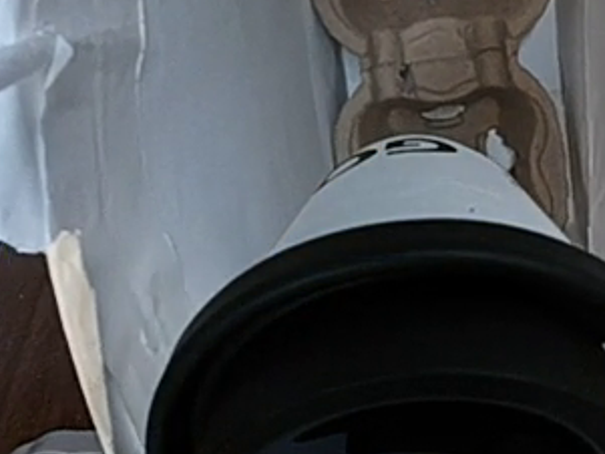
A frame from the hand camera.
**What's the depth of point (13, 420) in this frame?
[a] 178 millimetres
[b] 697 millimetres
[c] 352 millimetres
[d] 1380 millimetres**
c

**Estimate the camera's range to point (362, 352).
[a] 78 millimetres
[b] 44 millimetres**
a

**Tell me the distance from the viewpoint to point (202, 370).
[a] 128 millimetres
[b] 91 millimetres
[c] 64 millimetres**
b

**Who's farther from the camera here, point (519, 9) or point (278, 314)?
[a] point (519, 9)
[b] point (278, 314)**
a

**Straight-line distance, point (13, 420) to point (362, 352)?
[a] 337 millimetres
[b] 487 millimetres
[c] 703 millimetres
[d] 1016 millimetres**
a

